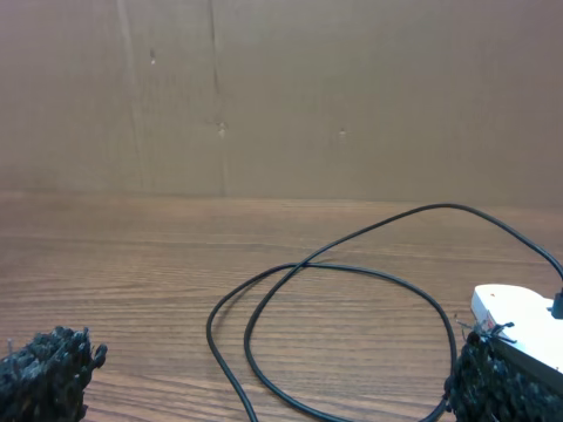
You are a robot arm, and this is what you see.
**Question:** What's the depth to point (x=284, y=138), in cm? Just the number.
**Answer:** 60.9

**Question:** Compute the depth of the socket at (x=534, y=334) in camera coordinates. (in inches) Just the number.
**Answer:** 11.0

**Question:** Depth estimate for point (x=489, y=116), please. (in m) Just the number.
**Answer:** 0.559

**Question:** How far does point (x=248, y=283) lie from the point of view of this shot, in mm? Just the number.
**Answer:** 430

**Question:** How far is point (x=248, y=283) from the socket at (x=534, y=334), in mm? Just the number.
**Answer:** 270

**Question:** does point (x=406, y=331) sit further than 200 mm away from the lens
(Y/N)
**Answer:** Y

